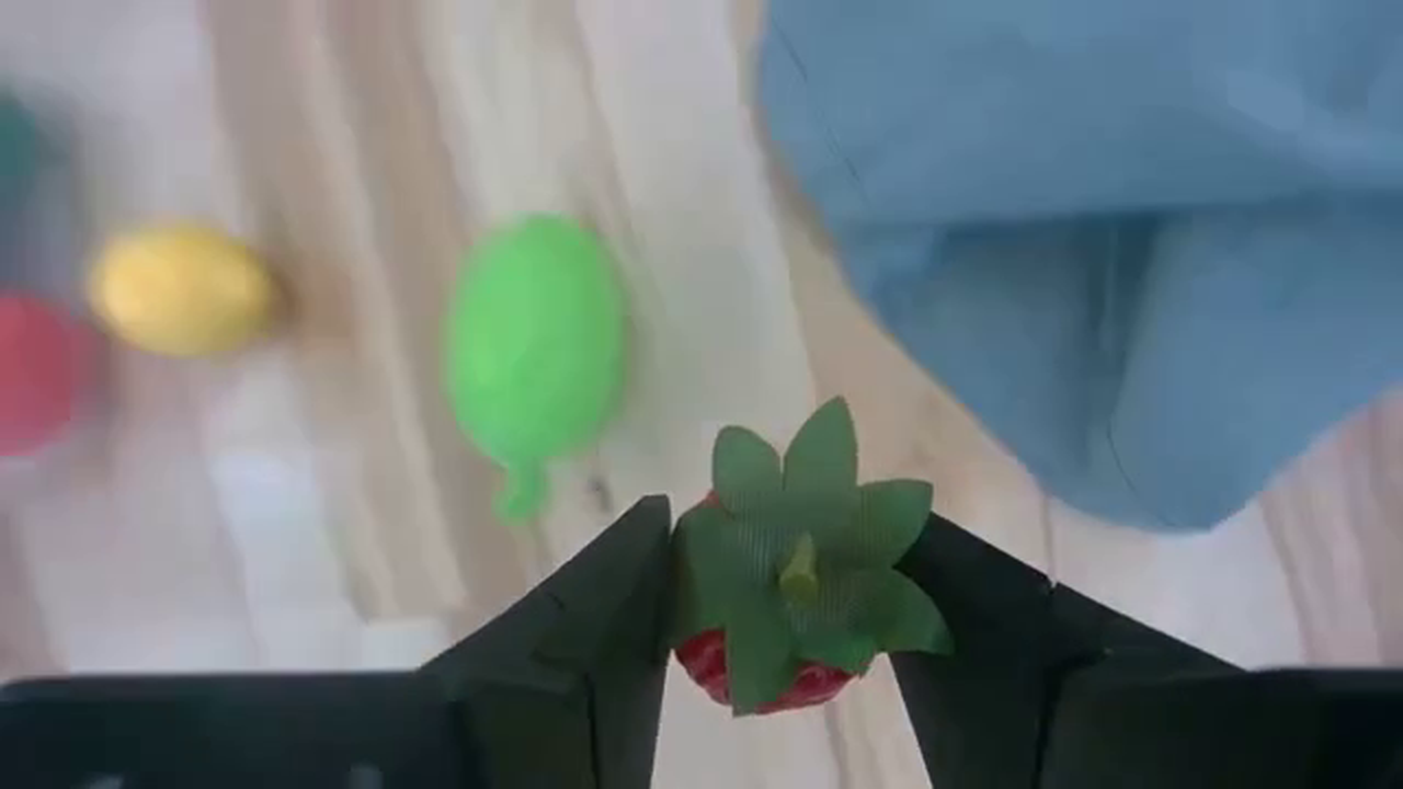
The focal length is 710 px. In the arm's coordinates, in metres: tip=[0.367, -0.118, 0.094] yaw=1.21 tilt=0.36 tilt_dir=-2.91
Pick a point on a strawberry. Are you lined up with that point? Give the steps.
Strawberry: pixel (796, 599)
Spot straight below the gripper: (772, 520)
Gap right in the picture ≈ 0.006 m
Gap up in the picture ≈ -0.004 m
Picture right, in the arm's axes = (cos(yaw), sin(yaw)) = (cos(1.21), sin(1.21)) = (0.353, 0.936)
Picture up, in the arm's axes = (-sin(yaw), cos(yaw)) = (-0.936, 0.353)
Move = gap right × picture right + gap up × picture up = 0.006 × (0.353, 0.936) + (-0.004) × (-0.936, 0.353) = (0.006, 0.004) m
Target = tip + move = (0.367, -0.118) + (0.006, 0.004) = (0.373, -0.114) m
Distance to move = √(0.006² + 0.004²) = 0.007 m
Lined up (within 0.02 m)? 0.007 < 0.02, so yes
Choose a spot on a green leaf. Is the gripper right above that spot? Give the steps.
Green leaf: pixel (748, 478)
Spot straight below the gripper: (772, 520)
Gap right in the picture ≈ 0.000 m
Gap up in the picture ≈ 0.009 m
Picture right, in the arm's axes = (cos(yaw), sin(yaw)) = (cos(1.21), sin(1.21)) = (0.353, 0.936)
Picture up, in the arm's axes = (-sin(yaw), cos(yaw)) = (-0.936, 0.353)
Move = gap right × picture right + gap up × picture up = 0.000 × (0.353, 0.936) + 0.009 × (-0.936, 0.353) = (-0.008, 0.003) m
Target = tip + move = (0.367, -0.118) + (-0.008, 0.003) = (0.359, -0.115) m
Distance to move = √((-0.008)² + 0.003²) = 0.009 m
Lined up (within 0.02 m)? 0.009 < 0.02, so yes
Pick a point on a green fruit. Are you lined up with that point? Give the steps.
Green fruit: pixel (533, 342)
Spot straight below the gripper: (772, 520)
Gap right in the picture ≈ -0.067 m
Gap up in the picture ≈ 0.028 m
Picture right, in the arm's axes = (cos(yaw), sin(yaw)) = (cos(1.21), sin(1.21)) = (0.353, 0.936)
Picture up, in the arm's axes = (-sin(yaw), cos(yaw)) = (-0.936, 0.353)
Move = gap right × picture right + gap up × picture up = -0.067 × (0.353, 0.936) + 0.028 × (-0.936, 0.353) = (-0.050, -0.053) m
Target = tip + move = (0.367, -0.118) + (-0.050, -0.053) = (0.317, -0.171) m
Distance to move = √((-0.050)² + (-0.053)²) = 0.073 m
Lined up (within 0.02 m)? 0.073 ≥ 0.02, so no
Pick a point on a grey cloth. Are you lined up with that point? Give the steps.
Grey cloth: pixel (1099, 172)
Spot straight below the gripper: (772, 520)
Gap right in the picture ≈ 0.061 m
Gap up in the picture ≈ 0.063 m
Picture right, in the arm's axes = (cos(yaw), sin(yaw)) = (cos(1.21), sin(1.21)) = (0.353, 0.936)
Picture up, in the arm's axes = (-sin(yaw), cos(yaw)) = (-0.936, 0.353)
Move = gap right × picture right + gap up × picture up = 0.061 × (0.353, 0.936) + 0.063 × (-0.936, 0.353) = (-0.037, 0.079) m
Target = tip + move = (0.367, -0.118) + (-0.037, 0.079) = (0.330, -0.039) m
Distance to move = √((-0.037)² + 0.079²) = 0.087 m
Lined up (within 0.02 m)? 0.087 ≥ 0.02, so no
